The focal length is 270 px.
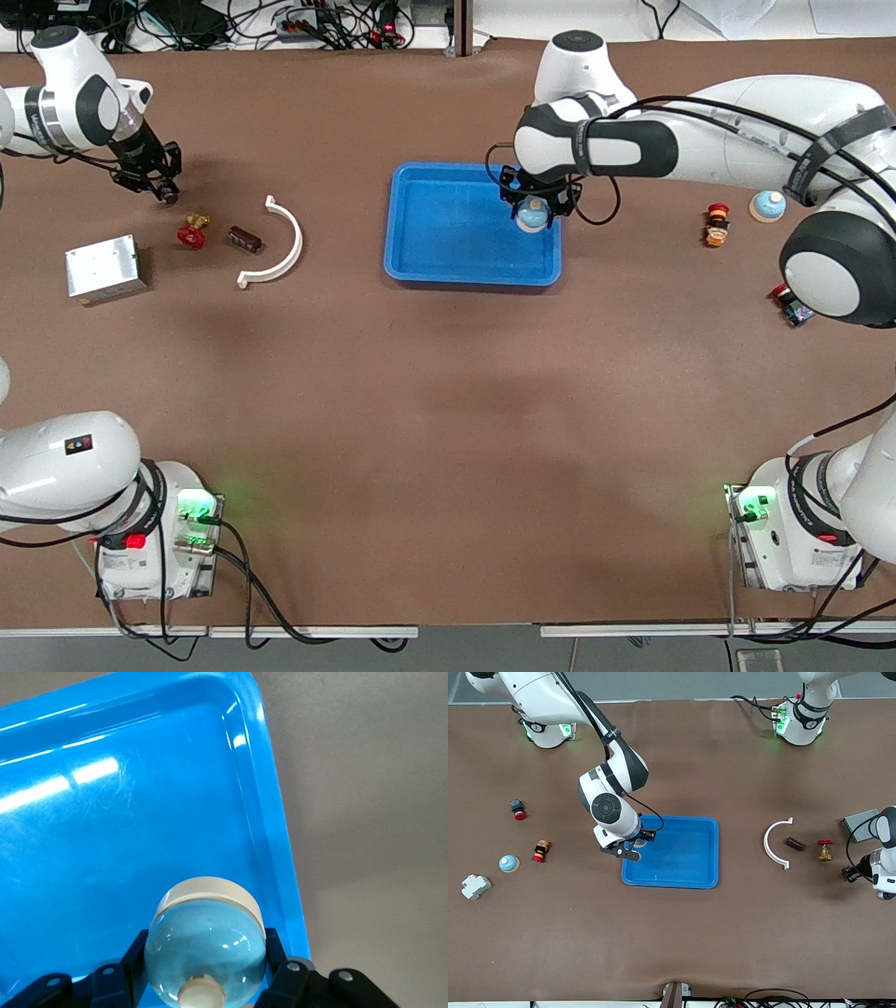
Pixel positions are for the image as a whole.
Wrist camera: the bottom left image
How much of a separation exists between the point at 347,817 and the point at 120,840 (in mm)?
180

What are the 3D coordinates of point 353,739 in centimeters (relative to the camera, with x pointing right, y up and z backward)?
(9.1, 7.3, -19.3)

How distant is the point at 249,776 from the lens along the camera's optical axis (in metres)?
0.191

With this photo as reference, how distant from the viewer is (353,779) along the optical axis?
20.1cm

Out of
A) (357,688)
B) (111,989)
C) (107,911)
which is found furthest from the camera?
(107,911)

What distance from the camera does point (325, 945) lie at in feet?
0.811

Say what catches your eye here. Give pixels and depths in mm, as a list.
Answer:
- pale blue bell [205,948]: 111 mm

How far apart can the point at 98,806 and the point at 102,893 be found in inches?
2.96

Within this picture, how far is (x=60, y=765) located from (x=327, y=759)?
0.198m

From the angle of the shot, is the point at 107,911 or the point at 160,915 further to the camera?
the point at 107,911

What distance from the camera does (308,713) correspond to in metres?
0.188

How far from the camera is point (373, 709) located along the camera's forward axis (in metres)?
0.186

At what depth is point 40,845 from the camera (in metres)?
0.221

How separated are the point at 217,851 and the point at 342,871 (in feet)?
0.342

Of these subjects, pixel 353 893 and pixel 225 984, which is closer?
pixel 225 984

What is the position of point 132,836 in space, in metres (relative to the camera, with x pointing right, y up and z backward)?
(-0.074, 0.003, -0.216)

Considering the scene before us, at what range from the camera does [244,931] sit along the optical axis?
11.7 cm

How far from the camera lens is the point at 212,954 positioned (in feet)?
0.363
